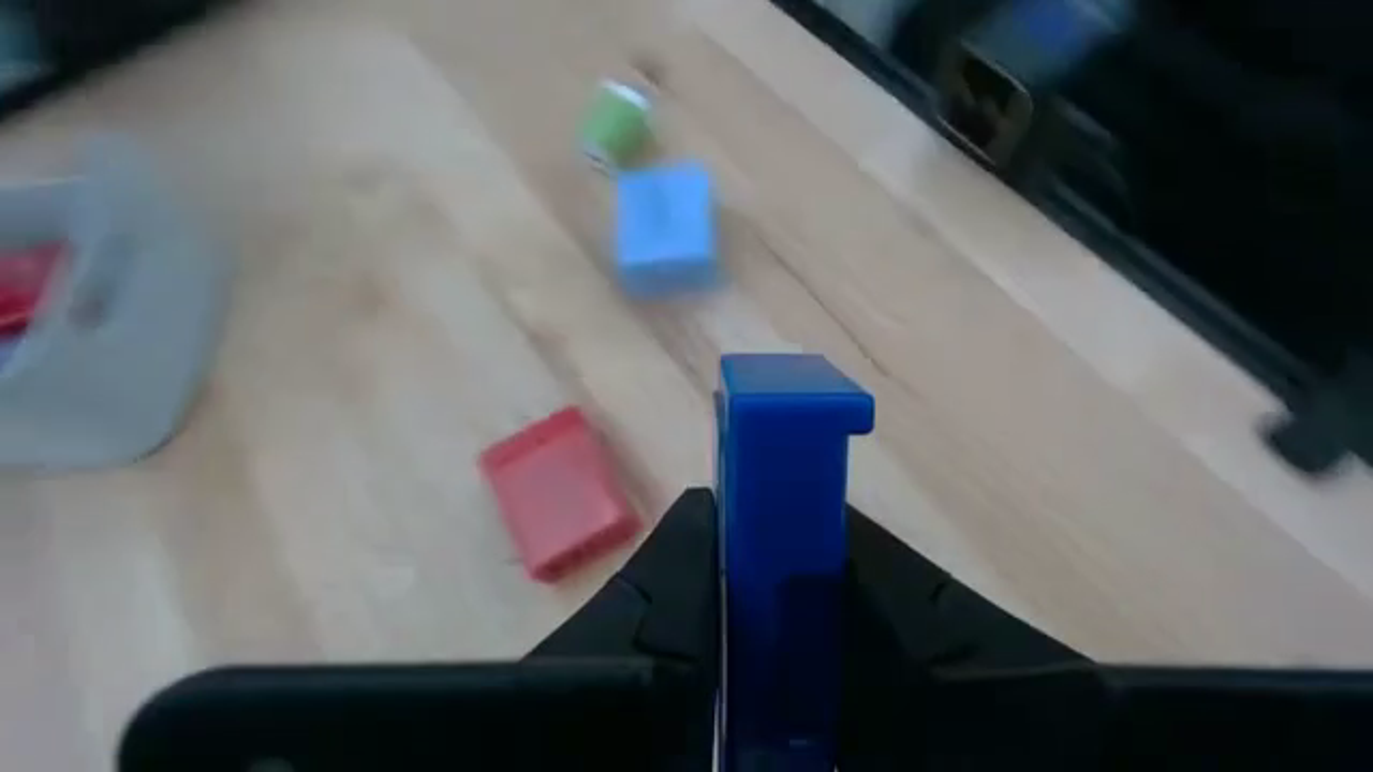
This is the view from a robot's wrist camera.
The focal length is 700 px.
**open gripper how much for the red block at x=545, y=468 in cm? Leave out the unit.**
4.6

**Give the depth of the red block at x=545, y=468 relative to the camera. Give it in cm. Leave out the unit.**
27.6

